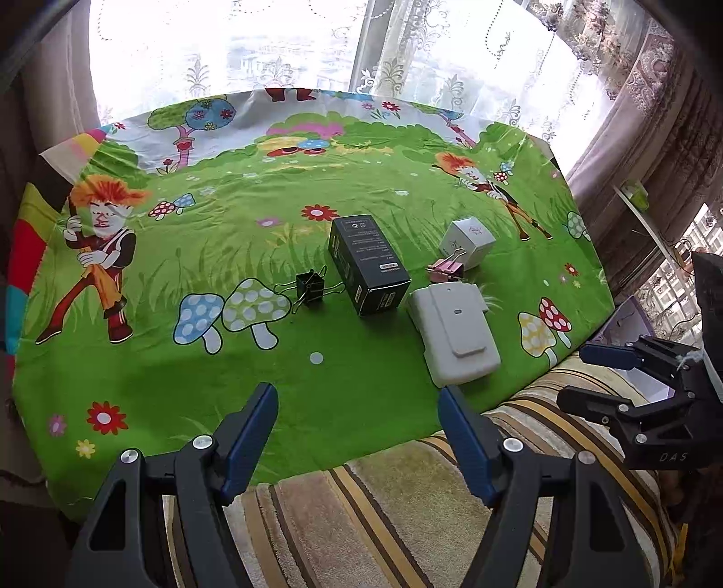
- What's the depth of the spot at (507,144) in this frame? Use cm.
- roughly 47.2 cm
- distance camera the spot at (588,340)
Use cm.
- roughly 29.5 cm
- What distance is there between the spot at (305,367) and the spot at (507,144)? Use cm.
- roughly 62.3 cm
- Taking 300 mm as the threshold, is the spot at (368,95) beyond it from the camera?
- yes
